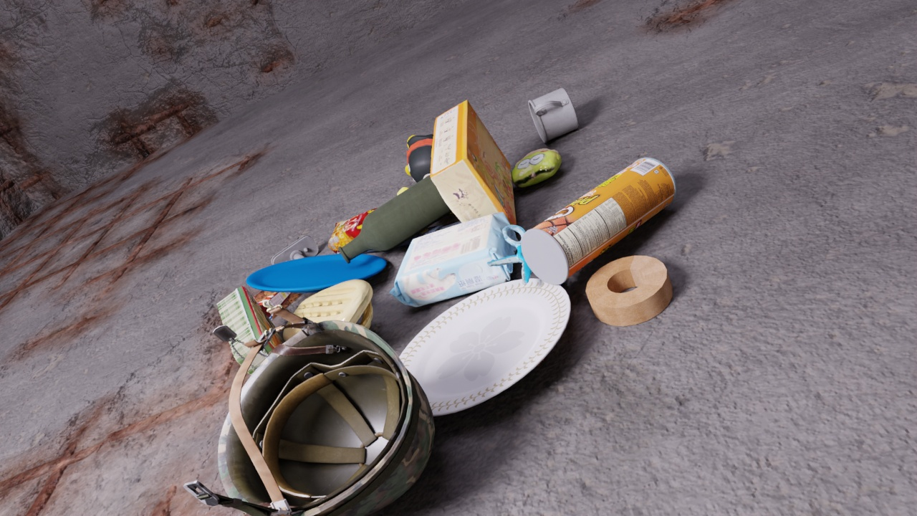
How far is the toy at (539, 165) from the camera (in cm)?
111.7
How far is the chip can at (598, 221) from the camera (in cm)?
83.0
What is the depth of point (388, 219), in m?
1.045
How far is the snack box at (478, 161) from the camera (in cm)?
102.4
